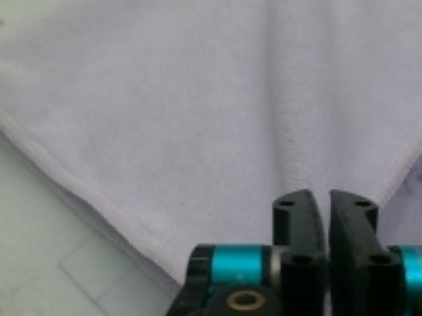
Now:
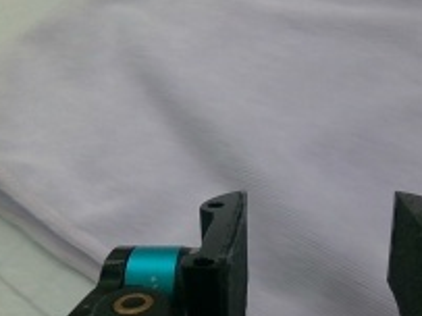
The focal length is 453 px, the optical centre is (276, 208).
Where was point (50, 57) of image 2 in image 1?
[156, 57]
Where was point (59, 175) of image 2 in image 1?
[169, 194]
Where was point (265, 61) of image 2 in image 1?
[399, 81]
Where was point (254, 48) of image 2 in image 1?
[386, 66]
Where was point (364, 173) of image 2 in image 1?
out of view
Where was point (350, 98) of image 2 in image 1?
out of view
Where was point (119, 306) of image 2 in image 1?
on the gripper
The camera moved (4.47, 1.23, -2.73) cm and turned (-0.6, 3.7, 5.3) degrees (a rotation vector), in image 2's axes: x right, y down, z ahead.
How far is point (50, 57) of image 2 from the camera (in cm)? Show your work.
Match in image 1: (156, 57)
Lens distortion: small
With the camera's turn undone = (156, 57) rotated by (0.6, -3.7, -5.3) degrees = (110, 62)
Parallax in x = 110 - 50 = 60 px
Pixels from centre = 110 - 276 = -166 px
Depth = (focal length × move right - pixels from centre × move ahead) / parallax = (453 × 4.47 - (-166) × (-2.73)) / 60 = (2024.91 - 453.18) / 60 = 1571.73 / 60 = 26.2 cm
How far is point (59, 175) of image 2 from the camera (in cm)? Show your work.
Match in image 1: (169, 194)
Lens distortion: small
With the camera's turn undone = (169, 194) rotated by (0.6, -3.7, -5.3) degrees = (137, 200)
Parallax in x = 137 - 59 = 78 px
Pixels from centre = 137 - 276 = -139 px
Depth = (focal length × move right - pixels from centre × move ahead) / parallax = (453 × 4.47 - (-139) × (-2.73)) / 78 = (2024.91 - 379.47) / 78 = 1645.44 / 78 = 21.1 cm
